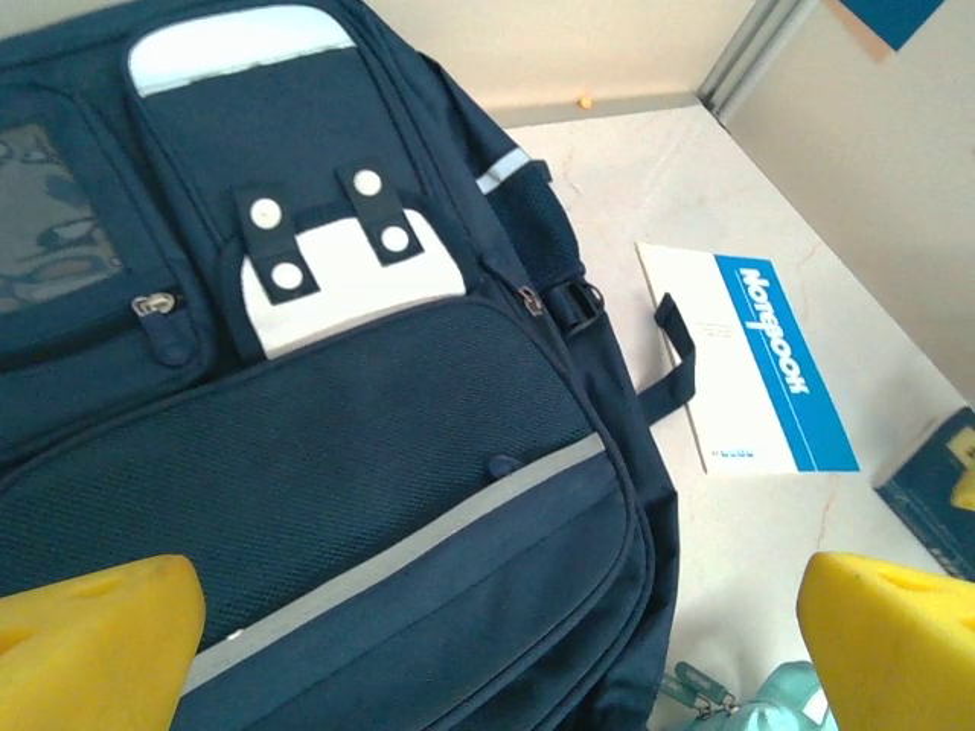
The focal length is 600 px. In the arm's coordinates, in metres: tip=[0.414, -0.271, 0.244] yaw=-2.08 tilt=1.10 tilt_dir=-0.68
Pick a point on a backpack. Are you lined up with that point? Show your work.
Backpack: at (313, 361)
Spot straight below the gripper: (375, 687)
Error right in the picture ≈ -0.040 m
Error up in the picture ≈ 0.125 m
Picture right, in the arm's axes = (cos(yaw), sin(yaw)) = (cos(-2.08), sin(-2.08)) = (-0.487, -0.873)
Picture up, in the arm's axes = (-sin(yaw), cos(yaw)) = (0.873, -0.487)
Move = error right × picture right + error up × picture up = -0.040 × (-0.487, -0.873) + 0.125 × (0.873, -0.487) = (0.129, -0.026) m
Goal = tip + move = (0.414, -0.271) + (0.129, -0.026) = (0.543, -0.297) m
Distance to move = √(0.129² + (-0.026)²) = 0.132 m
Lined up (within 0.02 m)? 0.132 ≥ 0.02, so no
